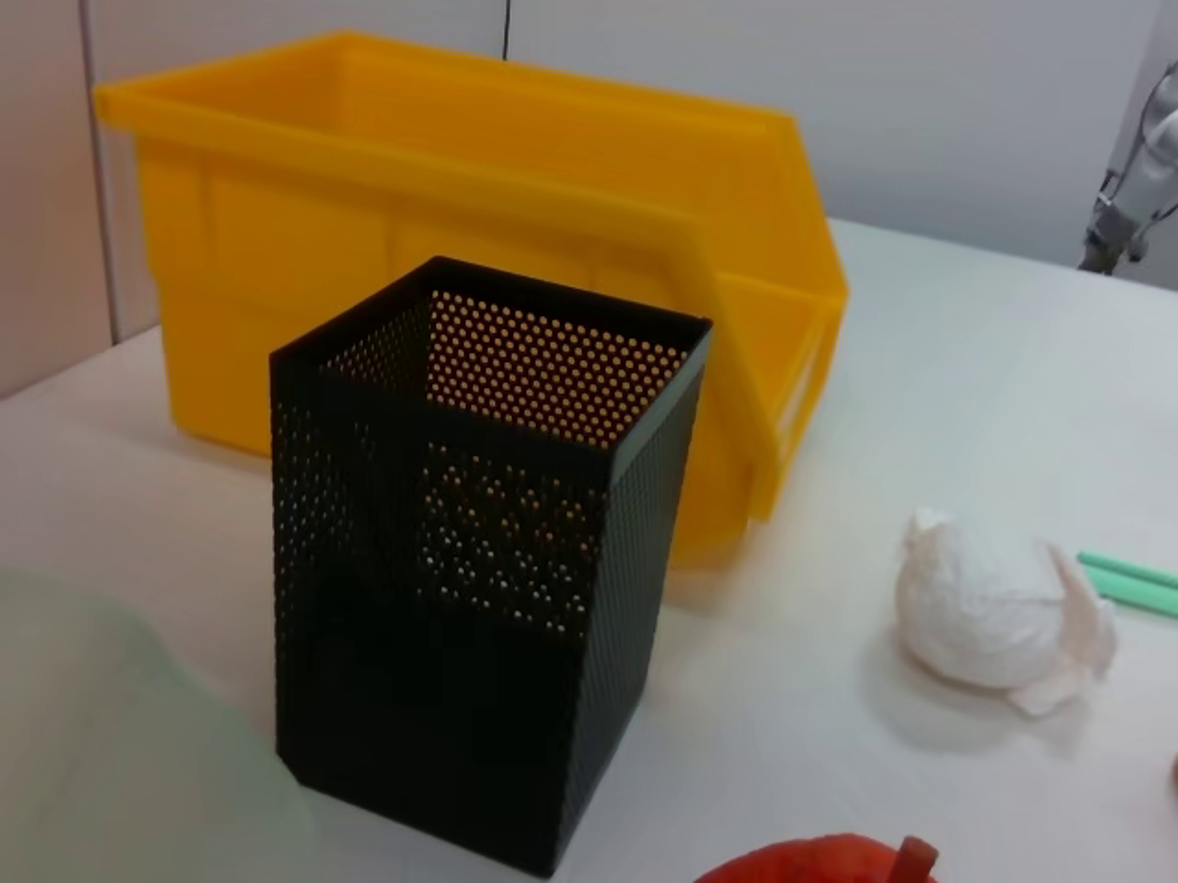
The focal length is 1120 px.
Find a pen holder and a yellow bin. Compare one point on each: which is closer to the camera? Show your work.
Pen holder: at (481, 431), depth ~ 20.5 cm
Yellow bin: at (308, 170), depth ~ 31.7 cm
Compare the depths: 20.5 < 31.7
Answer: pen holder
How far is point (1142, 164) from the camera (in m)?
1.732
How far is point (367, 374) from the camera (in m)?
0.251
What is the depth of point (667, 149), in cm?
41.0
